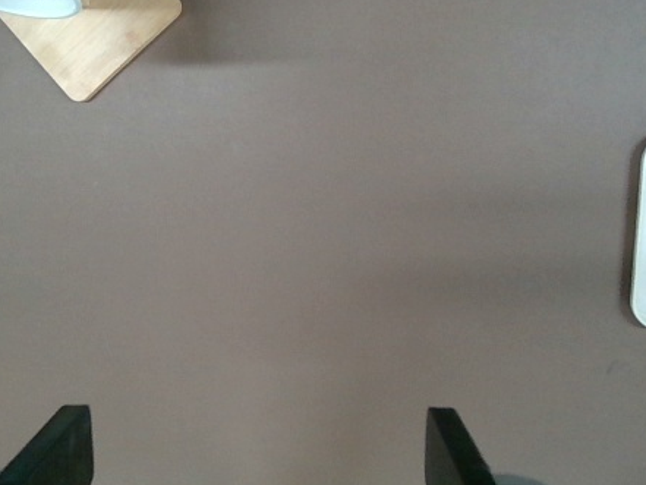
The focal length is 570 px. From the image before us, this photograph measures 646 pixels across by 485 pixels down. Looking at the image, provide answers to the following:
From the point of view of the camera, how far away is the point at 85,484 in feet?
0.48

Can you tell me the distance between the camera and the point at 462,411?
68.0 centimetres

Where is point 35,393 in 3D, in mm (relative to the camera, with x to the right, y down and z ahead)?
(-350, 184, 678)

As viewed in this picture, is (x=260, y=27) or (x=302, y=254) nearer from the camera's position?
(x=260, y=27)

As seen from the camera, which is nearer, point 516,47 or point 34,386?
point 516,47

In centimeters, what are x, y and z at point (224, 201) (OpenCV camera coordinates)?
(-11.1, -4.6, 63.3)

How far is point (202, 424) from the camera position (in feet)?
2.25

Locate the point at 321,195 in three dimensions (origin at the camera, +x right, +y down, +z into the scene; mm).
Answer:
(-2, -52, 632)

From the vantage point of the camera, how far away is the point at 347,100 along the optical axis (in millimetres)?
612

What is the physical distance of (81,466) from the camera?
0.14m

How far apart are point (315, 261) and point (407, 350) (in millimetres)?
150

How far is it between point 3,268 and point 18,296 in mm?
37

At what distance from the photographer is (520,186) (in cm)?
63.0

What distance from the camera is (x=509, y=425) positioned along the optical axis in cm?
68.3

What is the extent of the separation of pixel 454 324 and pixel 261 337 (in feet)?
0.73

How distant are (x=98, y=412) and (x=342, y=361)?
30.3 centimetres

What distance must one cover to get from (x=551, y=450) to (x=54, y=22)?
744mm

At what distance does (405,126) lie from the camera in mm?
618

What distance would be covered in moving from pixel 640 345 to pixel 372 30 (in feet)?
1.53

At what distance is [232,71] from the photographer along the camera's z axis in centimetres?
60.6

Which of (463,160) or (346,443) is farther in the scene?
(346,443)
